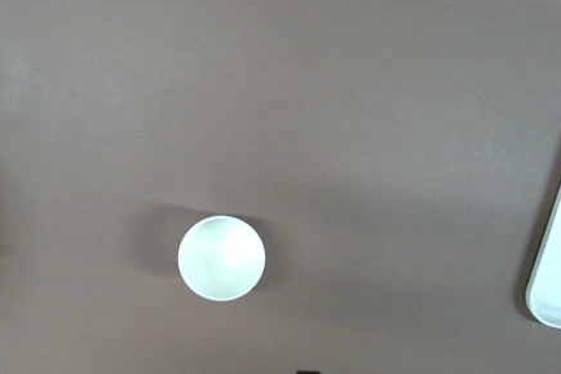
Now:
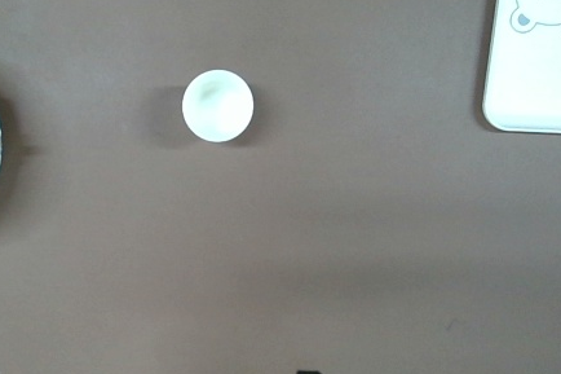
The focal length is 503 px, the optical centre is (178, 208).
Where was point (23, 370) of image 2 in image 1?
out of view
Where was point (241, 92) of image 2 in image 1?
[252, 248]
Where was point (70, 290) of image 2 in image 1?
out of view
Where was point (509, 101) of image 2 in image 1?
[558, 292]
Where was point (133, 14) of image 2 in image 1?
[140, 114]
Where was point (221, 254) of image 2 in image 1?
out of view
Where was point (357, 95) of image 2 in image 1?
[385, 253]
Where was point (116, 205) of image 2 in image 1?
[83, 327]
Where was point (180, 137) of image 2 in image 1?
[170, 265]
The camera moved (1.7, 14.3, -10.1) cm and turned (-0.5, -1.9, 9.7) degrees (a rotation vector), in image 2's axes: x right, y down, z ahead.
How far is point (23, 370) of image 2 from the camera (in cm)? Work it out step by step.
Same point in image 1: out of view, so can't triangulate
Depth: about 69.1 cm
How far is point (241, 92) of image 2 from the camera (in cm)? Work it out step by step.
Same point in image 1: (252, 248)
Lens distortion: small
With the camera's turn undone = (252, 248) rotated by (0.5, 1.9, -9.7) degrees = (274, 229)
Shift in y = 229 - 92 = 137 px
Pixels from centre = 229 - 208 = 21 px
Depth = (focal length * move down - pixels from centre * move ahead) / shift = (503 * 14.3 - 21 * (-10.1)) / 137 = (7192.9 - (-212.1)) / 137 = 7405 / 137 = 54.1 cm
